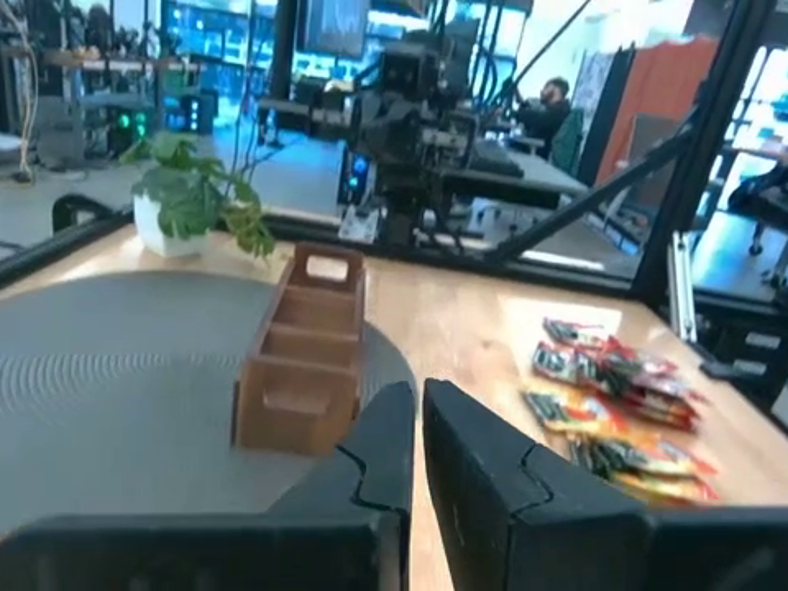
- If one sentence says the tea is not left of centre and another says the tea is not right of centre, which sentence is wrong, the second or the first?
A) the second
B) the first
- A
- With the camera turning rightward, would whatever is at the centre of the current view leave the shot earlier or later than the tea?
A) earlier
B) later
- A
